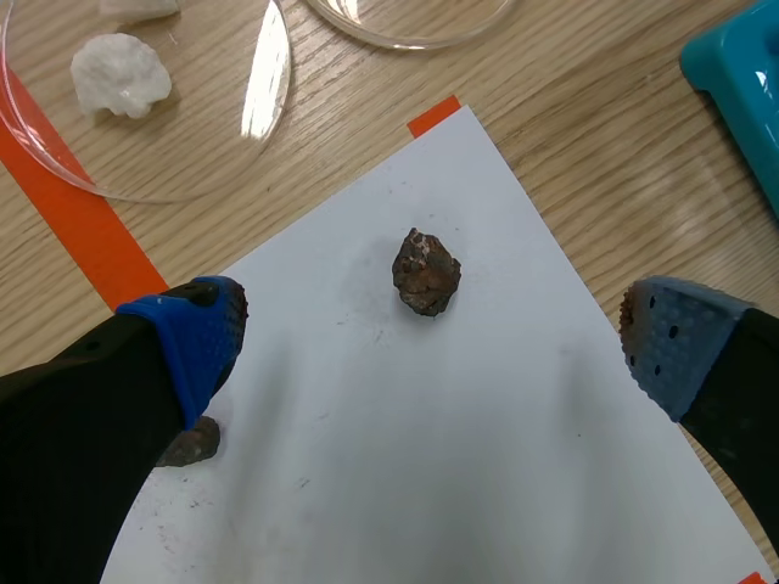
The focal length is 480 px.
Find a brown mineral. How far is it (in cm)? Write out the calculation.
Position in the image: (426, 274)
Edge pixels: (409, 306), (440, 244)
Span in pixels = sqrt((440 - 409)^2 + (306 - 244)^2) = 69 px
Physical span ≈ 2.1 cm
Depth = focal length * physical span / span in pixels = 480 * 2.1 / 69 = 14.6 cm
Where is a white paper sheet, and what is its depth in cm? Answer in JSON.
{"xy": [480, 444], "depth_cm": 16.6}
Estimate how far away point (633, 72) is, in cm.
16.4
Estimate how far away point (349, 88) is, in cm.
15.9
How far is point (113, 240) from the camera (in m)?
0.16
